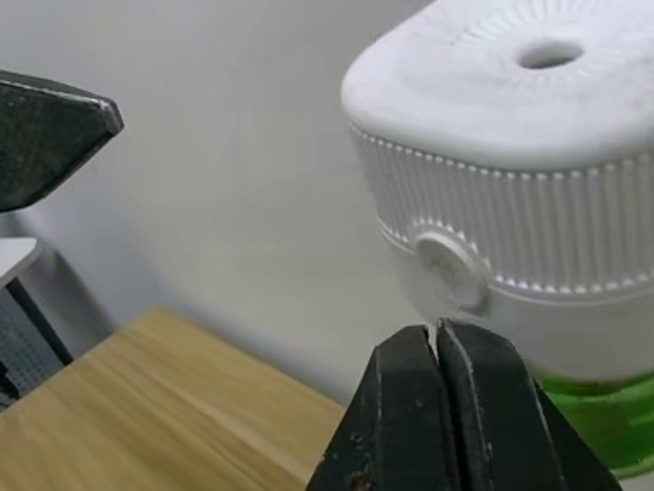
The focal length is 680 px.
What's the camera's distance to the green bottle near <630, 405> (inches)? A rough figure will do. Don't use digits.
four inches

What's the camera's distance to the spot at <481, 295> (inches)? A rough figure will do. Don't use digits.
four inches

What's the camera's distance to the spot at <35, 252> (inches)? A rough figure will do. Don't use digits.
thirty-seven inches

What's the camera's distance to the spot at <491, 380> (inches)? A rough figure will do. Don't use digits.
three inches

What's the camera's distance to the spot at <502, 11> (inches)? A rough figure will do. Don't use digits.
four inches

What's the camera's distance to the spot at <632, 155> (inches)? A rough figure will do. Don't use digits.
three inches

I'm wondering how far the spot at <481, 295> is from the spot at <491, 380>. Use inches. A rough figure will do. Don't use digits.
one inch

